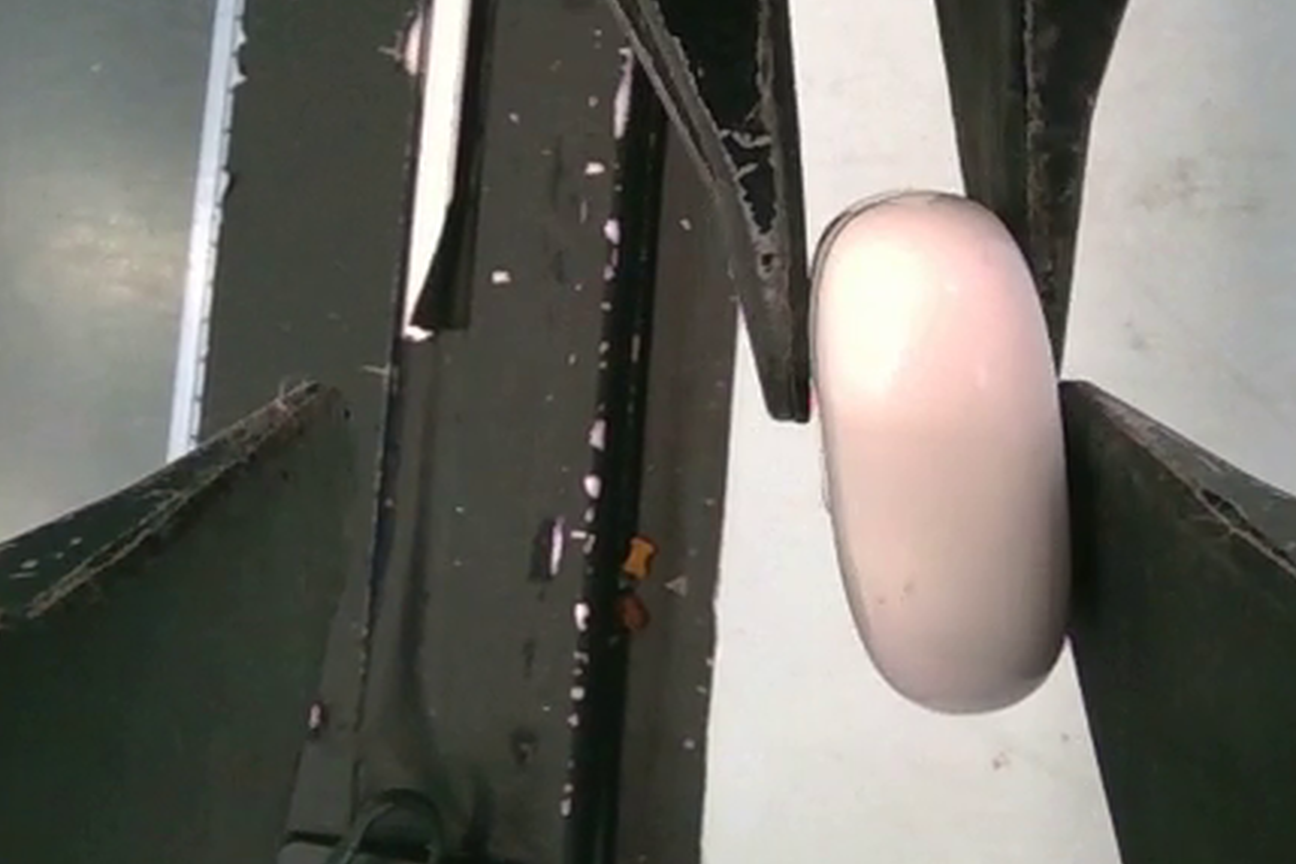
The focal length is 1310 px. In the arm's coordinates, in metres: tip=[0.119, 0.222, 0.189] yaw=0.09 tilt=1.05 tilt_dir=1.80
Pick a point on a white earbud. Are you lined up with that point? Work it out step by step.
White earbud: at (928, 336)
Going straight down, the gripper lands at: (870, 434)
Error right in the picture ≈ 0.029 m
Error up in the picture ≈ 0.005 m
Picture right, in the arm's axes = (cos(yaw), sin(yaw)) = (cos(0.09), sin(0.09)) = (0.996, 0.090)
Picture up, in the arm's axes = (-sin(yaw), cos(yaw)) = (-0.090, 0.996)
Move = error right × picture right + error up × picture up = 0.029 × (0.996, 0.090) + 0.005 × (-0.090, 0.996) = (0.028, 0.008) m
New position = tip + move = (0.119, 0.222) + (0.028, 0.008) = (0.147, 0.230) m
Length of the move = √(0.028² + 0.008²) = 0.029 m
Lined up (within 0.02 m)? 0.029 ≥ 0.02, so no
